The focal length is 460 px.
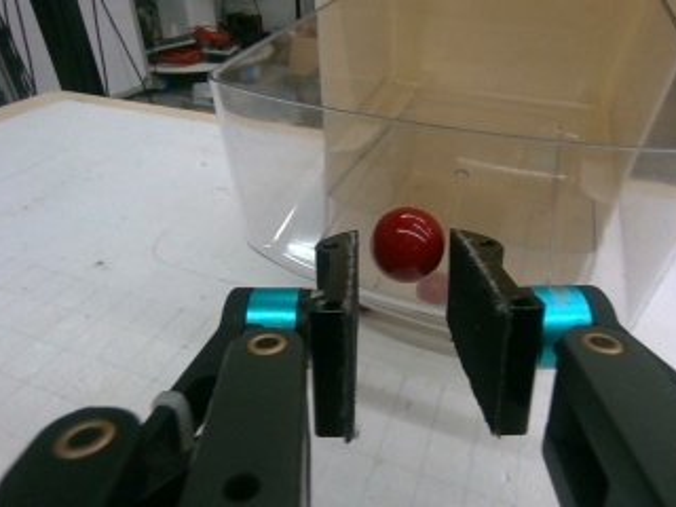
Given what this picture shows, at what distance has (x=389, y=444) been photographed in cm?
20.0

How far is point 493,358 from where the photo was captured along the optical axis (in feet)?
0.26

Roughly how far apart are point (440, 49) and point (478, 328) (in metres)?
0.30

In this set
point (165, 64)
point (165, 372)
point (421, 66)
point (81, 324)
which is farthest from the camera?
point (165, 64)

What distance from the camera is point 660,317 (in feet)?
0.86

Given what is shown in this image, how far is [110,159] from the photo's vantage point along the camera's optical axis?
0.44 meters

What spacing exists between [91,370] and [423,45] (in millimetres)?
299

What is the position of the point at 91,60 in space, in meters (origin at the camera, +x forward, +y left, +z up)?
(1.247, 0.656, 0.517)

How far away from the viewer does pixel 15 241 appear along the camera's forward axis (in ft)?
1.09

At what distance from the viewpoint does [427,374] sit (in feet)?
0.76

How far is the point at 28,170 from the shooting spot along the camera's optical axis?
1.397 feet

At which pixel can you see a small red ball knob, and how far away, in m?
(408, 243), 0.118 m

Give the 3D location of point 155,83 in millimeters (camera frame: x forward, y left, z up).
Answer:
(2450, 959, 897)

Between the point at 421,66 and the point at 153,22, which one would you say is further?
the point at 153,22

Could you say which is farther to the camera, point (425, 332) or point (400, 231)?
point (425, 332)

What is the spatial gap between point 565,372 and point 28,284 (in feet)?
1.05

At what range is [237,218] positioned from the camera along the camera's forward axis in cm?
35.3

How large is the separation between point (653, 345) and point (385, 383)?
6.03 inches
